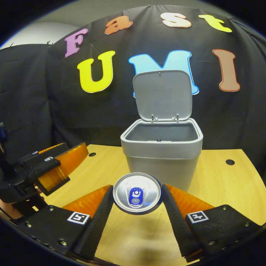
measured depth of the spot at [139, 191] = 12.0 cm
measured depth of the pop can near [137, 192] = 12.0 cm
measured depth of the spot at [188, 219] = 5.8 cm
measured depth of the grey bin near [162, 155] = 24.9 cm
